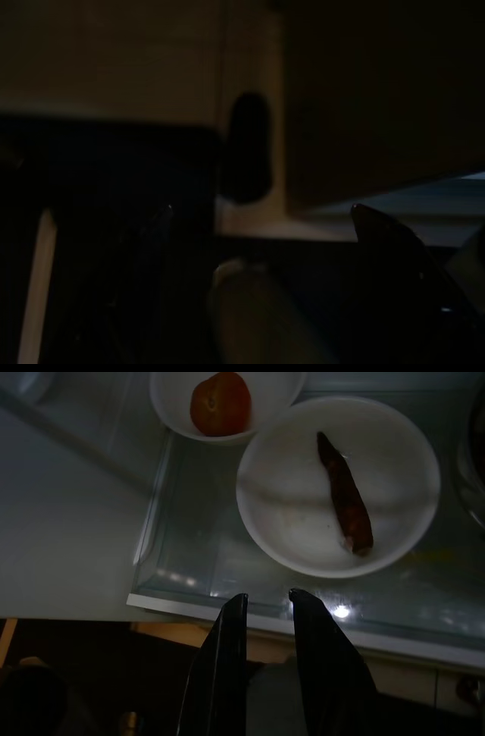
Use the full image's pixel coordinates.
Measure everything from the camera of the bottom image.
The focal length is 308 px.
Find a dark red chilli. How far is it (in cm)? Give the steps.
Location: (345, 501)
Edges: (331, 497), (357, 489)
Size in the image = sqrt((357 - 331)^2 + (497 - 489)^2) = 27 px
Actual size ≈ 2.2 cm
Distance = focal length * actual size / size in the image = 308 * 2.2 / 27 = 25.1 cm
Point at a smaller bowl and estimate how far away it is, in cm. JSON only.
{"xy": [170, 395], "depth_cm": 30.9}
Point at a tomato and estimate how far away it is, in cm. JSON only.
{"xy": [220, 402], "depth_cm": 28.2}
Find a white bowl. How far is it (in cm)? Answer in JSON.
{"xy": [264, 487], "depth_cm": 27.9}
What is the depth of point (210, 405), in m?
0.284
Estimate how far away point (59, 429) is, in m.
0.209
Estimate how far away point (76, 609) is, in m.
0.235
